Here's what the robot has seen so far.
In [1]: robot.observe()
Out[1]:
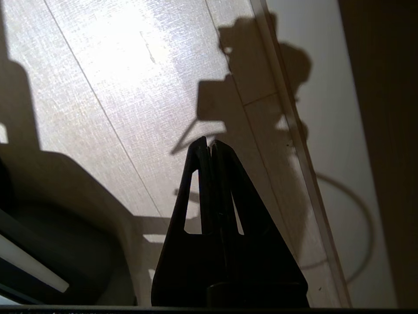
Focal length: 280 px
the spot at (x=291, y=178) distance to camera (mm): 494
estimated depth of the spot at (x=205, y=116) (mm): 443
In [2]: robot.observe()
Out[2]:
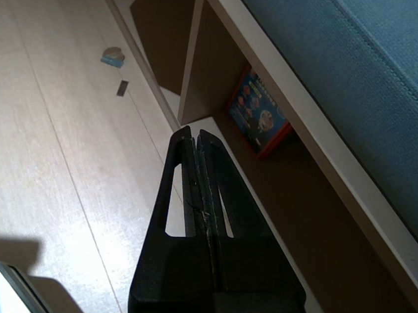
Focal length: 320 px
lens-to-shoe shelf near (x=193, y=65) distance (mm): 506
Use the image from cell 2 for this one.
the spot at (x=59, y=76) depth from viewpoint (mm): 770
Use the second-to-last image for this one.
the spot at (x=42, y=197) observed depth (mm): 475
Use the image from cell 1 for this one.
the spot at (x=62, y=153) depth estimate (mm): 448
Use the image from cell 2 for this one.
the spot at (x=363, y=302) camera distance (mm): 627
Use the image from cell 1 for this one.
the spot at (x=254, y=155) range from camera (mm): 474
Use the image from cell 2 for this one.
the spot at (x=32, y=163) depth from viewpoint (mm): 680
